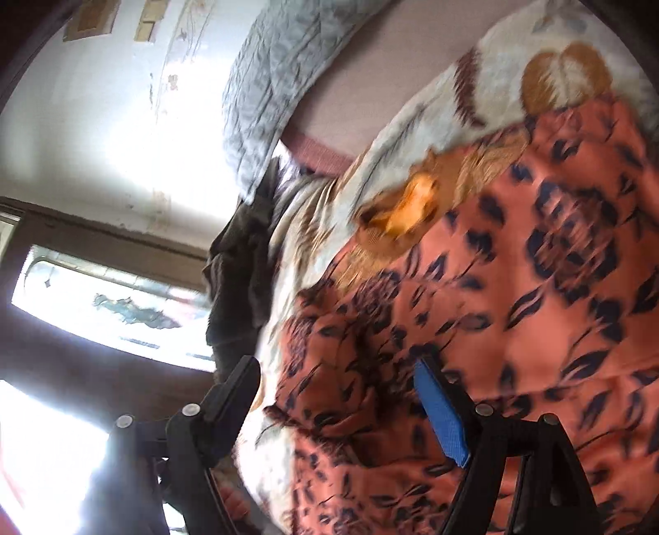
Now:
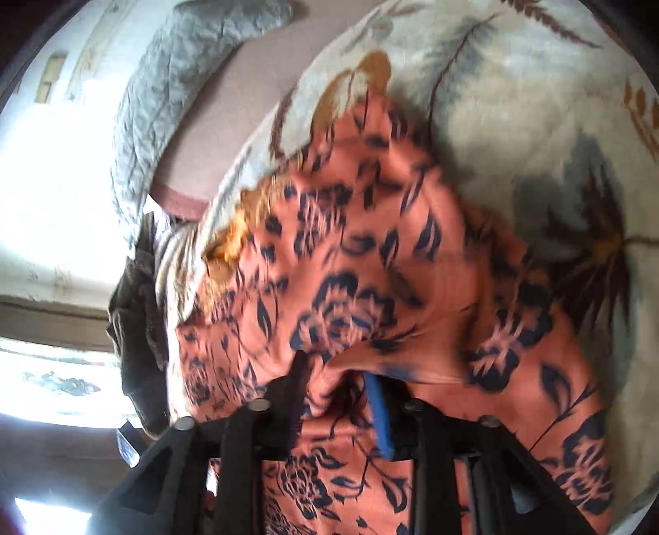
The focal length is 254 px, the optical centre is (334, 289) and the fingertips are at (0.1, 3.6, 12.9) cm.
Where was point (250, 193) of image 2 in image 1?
[439, 157]
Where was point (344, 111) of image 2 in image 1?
[566, 98]
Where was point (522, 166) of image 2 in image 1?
out of view
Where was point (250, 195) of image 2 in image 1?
[440, 159]
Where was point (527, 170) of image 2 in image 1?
out of view
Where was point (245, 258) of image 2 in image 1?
[430, 237]
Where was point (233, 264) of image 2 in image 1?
[404, 238]
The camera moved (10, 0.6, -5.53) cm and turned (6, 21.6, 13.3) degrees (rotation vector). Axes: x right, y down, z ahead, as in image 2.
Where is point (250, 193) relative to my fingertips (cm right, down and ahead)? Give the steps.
In image 1: (439, 157)
Lens distortion: too large to triangulate
Depth by eye ≈ 30.4 cm
Right of the camera ≈ -11.0 cm
Down from the camera ≈ -12.7 cm
Offset = (right, down, depth) - fingertips = (-11.0, -12.7, 30.4) - (0.1, 3.6, 12.9) = (-11.1, -16.3, 17.5) cm
Would the fingertips close on that exact spot? no
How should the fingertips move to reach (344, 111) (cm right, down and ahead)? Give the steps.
In image 1: (566, 98)
Lens distortion: too large to triangulate
Depth by eye ≈ 23.1 cm
Right of the camera ≈ 1.1 cm
Down from the camera ≈ -19.9 cm
Offset = (right, down, depth) - fingertips = (1.1, -19.9, 23.1) - (0.1, 3.6, 12.9) = (1.0, -23.5, 10.2) cm
Would the fingertips close on that exact spot? no
